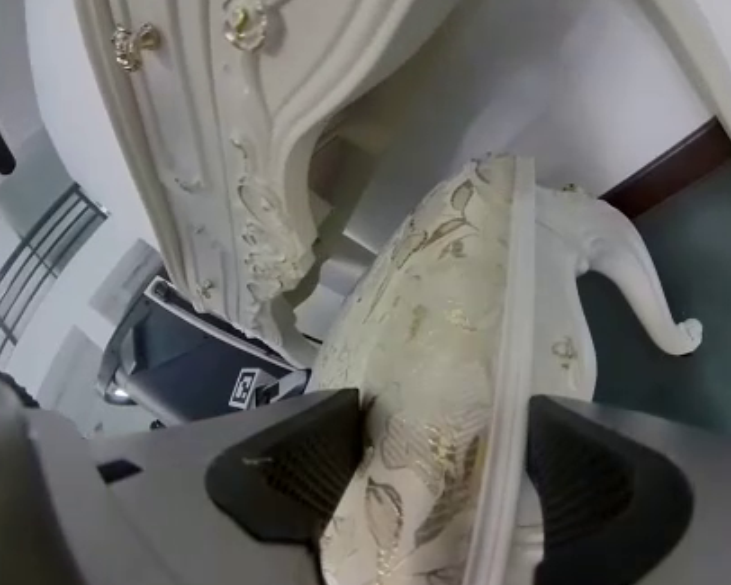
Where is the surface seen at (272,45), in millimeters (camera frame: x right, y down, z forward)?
(-44, -96, 86)

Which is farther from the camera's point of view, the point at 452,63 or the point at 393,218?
the point at 393,218

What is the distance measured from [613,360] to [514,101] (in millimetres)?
538

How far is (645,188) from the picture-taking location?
352 mm

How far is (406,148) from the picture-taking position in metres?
0.538

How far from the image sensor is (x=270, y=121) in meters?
0.127

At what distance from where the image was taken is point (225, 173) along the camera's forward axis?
19.8 centimetres

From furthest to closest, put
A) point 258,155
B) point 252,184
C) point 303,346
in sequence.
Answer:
point 303,346, point 252,184, point 258,155

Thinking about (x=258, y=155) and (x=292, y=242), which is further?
(x=292, y=242)

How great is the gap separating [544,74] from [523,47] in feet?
0.203

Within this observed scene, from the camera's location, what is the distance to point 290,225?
9.51 inches

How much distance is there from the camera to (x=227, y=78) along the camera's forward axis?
0.113 metres

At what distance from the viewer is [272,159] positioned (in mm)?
159

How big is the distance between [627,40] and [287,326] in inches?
30.96

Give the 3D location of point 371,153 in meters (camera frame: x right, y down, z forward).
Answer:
(0.003, -0.287, 0.531)

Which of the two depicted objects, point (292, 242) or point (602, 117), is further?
point (602, 117)

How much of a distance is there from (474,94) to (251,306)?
0.540 meters

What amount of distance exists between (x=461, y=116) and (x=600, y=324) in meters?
0.526

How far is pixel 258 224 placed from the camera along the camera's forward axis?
0.809 ft

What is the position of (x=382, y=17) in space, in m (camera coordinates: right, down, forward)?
(0.000, -0.084, 0.061)

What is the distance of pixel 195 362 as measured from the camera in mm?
791

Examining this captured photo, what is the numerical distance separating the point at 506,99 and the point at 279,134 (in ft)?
1.510

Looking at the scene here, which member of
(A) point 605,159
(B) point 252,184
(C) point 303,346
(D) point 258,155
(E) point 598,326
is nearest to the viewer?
(D) point 258,155
